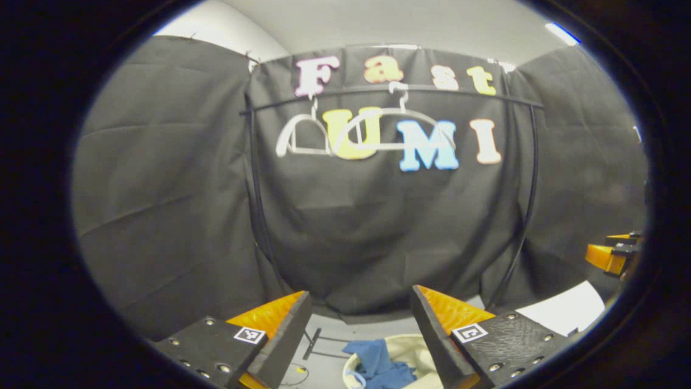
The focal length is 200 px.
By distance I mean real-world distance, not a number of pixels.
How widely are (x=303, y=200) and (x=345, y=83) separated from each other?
0.843 meters

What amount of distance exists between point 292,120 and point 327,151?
1.034 feet

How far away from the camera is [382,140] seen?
99.9 centimetres

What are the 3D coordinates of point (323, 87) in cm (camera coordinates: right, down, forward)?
(-15.1, -75.2, 104.0)

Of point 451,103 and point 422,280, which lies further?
point 422,280

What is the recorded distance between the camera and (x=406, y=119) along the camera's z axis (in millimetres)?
947

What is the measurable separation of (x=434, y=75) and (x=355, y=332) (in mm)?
1962

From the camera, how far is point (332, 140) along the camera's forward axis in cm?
105.8

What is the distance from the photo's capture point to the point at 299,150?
41.91 inches

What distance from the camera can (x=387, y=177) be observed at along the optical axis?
997mm

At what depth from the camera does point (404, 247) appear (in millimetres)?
1024

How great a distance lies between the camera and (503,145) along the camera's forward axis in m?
0.814

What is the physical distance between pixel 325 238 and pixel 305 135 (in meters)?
0.688

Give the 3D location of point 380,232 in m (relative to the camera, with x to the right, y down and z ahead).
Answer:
(0.190, 0.240, 1.034)

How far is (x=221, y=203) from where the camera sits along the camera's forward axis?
2.968ft

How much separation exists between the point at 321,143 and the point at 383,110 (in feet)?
1.334

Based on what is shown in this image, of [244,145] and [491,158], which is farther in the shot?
[244,145]

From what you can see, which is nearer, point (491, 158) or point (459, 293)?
point (491, 158)

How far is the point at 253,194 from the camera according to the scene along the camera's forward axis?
110.7 centimetres

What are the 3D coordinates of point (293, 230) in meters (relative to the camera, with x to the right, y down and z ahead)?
(-0.316, 0.245, 1.126)

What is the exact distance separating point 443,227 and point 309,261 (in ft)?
2.782
